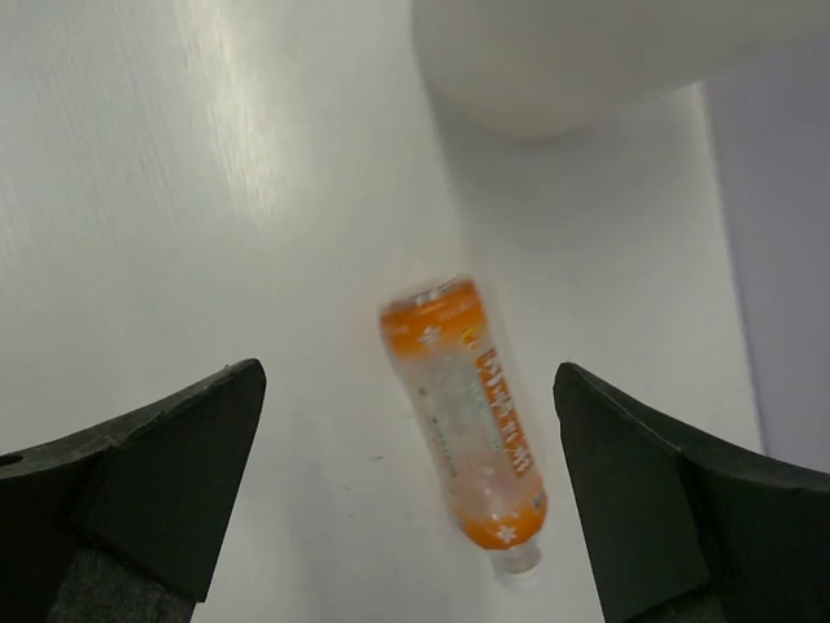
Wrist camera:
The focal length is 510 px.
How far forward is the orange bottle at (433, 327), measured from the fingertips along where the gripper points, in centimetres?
The orange bottle: 10.0 cm.
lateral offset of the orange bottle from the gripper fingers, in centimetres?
Estimate: 0.9 cm to the right.
